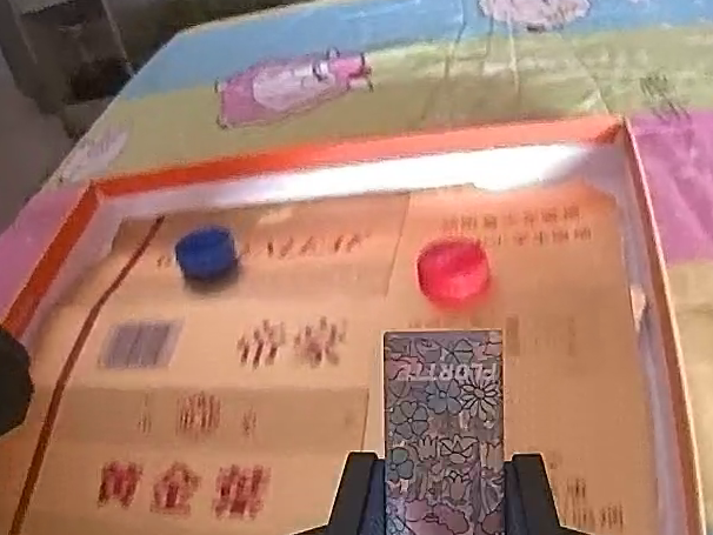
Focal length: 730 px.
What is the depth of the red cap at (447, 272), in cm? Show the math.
Physical size ~ 3.0 cm
Edges: (417, 272), (488, 272)
Size in pixels = 488 - 417 = 71 px
Distance = focal length * physical size / size in pixels = 730 * 3.0 / 71 = 30.8 cm
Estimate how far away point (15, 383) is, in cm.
14.1
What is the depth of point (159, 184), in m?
0.384
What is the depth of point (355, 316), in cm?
30.5
